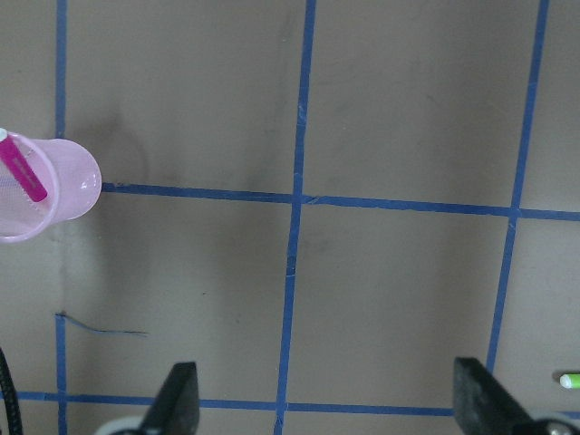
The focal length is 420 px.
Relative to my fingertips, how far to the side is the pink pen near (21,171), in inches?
9.5 inches left, approximately.
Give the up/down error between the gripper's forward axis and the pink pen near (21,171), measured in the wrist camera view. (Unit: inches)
I'd say 2.9 inches up.
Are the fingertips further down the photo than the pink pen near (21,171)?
Yes.
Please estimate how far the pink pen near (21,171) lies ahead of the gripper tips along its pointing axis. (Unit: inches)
8.0 inches ahead.
